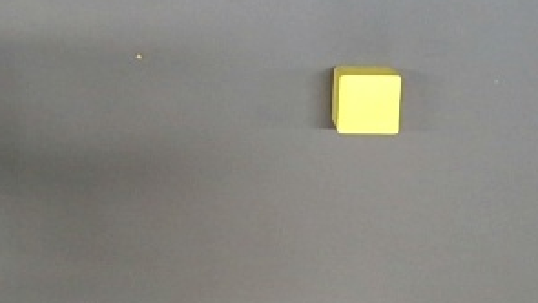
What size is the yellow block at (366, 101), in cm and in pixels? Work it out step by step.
Real size ~ 5.7 cm
Opposite edges: (331, 101), (402, 101)
Apparent size = 402 - 331 = 71 px
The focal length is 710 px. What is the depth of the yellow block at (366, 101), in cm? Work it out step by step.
Depth = focal length * real size / apparent size = 710 * 5.7 / 71 = 57.0 cm
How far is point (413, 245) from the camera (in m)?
0.64
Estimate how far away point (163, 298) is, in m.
0.66
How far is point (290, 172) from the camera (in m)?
0.64
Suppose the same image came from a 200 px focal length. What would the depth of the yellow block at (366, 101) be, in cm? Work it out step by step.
Depth = focal length * real size / apparent size = 200 * 5.7 / 71 = 16.1 cm
